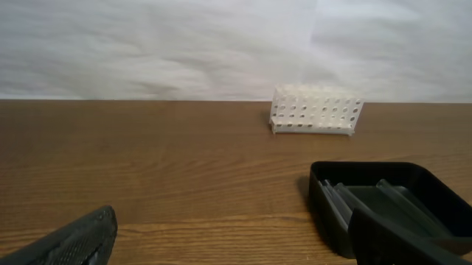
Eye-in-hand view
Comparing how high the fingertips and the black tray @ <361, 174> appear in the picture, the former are lower.
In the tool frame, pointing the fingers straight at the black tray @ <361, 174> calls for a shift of 19.8 centimetres right and 15.0 centimetres down.
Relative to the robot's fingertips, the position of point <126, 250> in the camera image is lower.
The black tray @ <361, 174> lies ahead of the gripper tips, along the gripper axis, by 24.1 centimetres.
